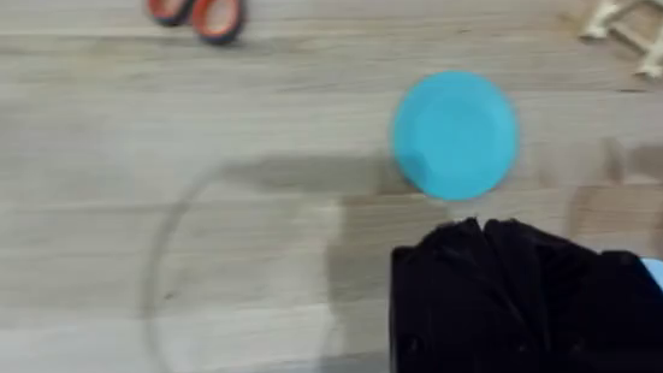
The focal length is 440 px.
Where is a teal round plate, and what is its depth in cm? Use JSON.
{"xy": [455, 125], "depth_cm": 39.6}
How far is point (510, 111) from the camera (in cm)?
40.1
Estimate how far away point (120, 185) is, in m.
0.36
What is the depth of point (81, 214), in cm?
35.4
